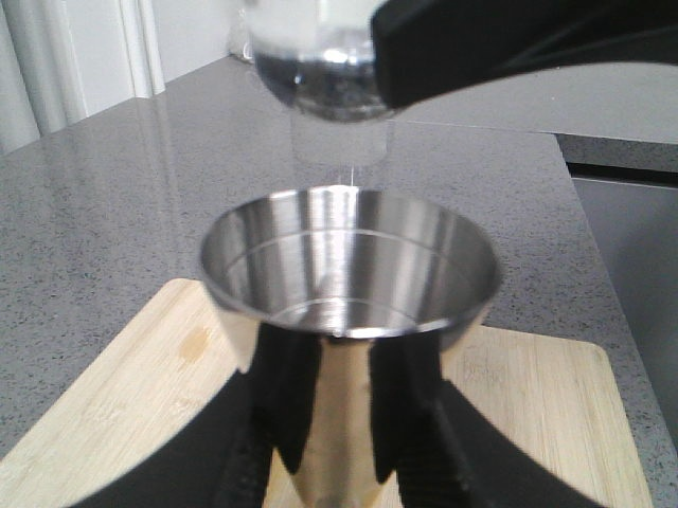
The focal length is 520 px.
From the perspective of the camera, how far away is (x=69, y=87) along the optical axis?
70.2 cm

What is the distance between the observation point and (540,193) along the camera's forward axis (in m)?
0.536

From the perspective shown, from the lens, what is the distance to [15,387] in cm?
29.1

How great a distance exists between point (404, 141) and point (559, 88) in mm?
419

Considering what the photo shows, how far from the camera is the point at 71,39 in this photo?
68.3 cm

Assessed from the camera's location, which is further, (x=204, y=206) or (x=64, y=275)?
(x=204, y=206)

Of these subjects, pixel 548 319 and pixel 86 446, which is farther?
pixel 548 319

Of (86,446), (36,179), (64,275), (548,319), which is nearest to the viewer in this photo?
(86,446)

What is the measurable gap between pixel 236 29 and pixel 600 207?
793 mm

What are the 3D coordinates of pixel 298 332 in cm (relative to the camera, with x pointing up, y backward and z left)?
(-1.2, -6.3, 0.5)

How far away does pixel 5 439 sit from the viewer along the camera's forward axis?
261mm

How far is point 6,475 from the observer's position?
22.4cm

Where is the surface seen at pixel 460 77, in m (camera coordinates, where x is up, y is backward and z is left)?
(0.028, -0.095, -0.022)

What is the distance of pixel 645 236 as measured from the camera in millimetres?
701

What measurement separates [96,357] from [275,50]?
0.239 meters

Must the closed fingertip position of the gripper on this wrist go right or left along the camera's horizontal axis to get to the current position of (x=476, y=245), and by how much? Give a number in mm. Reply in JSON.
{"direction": "right", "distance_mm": 24}

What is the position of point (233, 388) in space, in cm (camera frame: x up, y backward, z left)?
(-2.7, -9.1, 1.8)

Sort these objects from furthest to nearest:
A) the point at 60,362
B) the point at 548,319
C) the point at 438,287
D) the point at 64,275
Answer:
the point at 64,275 > the point at 548,319 > the point at 60,362 > the point at 438,287

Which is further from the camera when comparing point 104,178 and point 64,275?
point 104,178

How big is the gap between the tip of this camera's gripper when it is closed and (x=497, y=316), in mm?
263

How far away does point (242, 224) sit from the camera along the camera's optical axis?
93mm

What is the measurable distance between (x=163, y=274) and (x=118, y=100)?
0.498m

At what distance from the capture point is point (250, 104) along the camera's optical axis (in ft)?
2.640

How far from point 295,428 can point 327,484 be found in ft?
0.057

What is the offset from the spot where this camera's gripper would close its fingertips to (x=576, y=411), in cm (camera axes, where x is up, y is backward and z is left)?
(-5.6, -14.6, -11.8)

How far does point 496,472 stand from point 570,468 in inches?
7.75

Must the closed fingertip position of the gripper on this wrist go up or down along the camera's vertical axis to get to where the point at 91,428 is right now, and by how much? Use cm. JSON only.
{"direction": "down", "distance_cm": 5.9}
